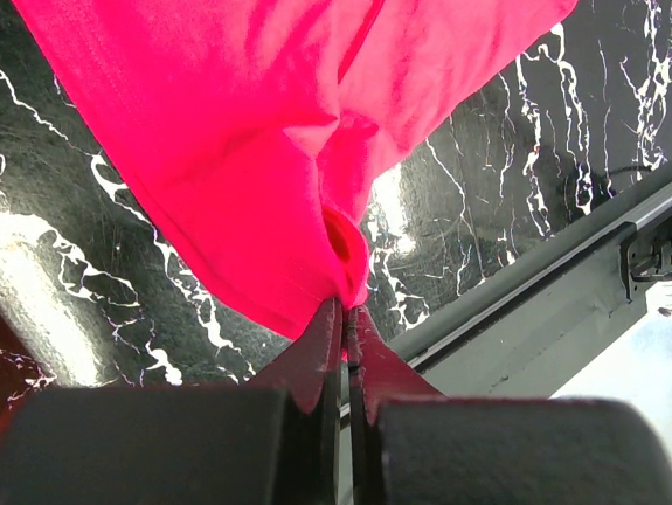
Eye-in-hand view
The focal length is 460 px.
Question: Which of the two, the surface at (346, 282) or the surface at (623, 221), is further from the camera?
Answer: The surface at (623, 221).

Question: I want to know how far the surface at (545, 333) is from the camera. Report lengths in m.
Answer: About 0.426m.

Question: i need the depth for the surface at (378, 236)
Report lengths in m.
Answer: About 0.318m.

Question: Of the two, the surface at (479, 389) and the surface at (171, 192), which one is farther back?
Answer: The surface at (479, 389).

